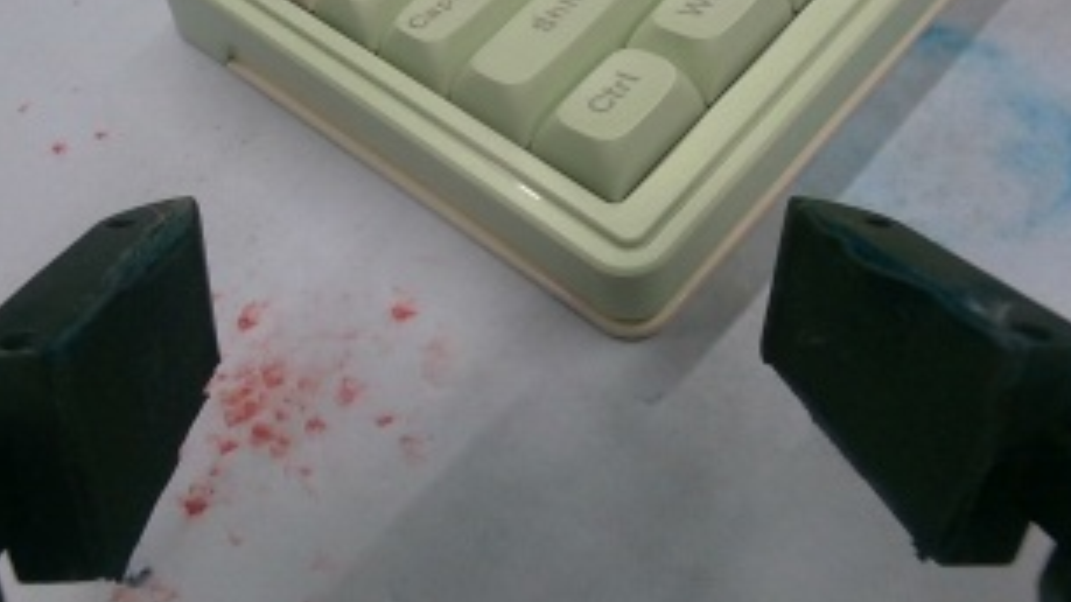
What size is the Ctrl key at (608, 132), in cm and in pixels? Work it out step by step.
Actual size ≈ 2.2 cm
Endpoints: (571, 174), (670, 65)
Size in the image = sqrt((670 - 571)^2 + (174 - 65)^2) = 147 px
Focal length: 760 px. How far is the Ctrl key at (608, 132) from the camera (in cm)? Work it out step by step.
Distance from the camera = focal length * actual size / size in the image = 760 * 2.2 / 147 = 11.4 cm
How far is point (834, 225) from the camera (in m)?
0.087
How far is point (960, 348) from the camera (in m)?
0.071
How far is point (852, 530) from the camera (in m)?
0.107
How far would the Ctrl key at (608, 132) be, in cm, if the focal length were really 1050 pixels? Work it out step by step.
Distance from the camera = focal length * actual size / size in the image = 1050 * 2.2 / 147 = 15.7 cm
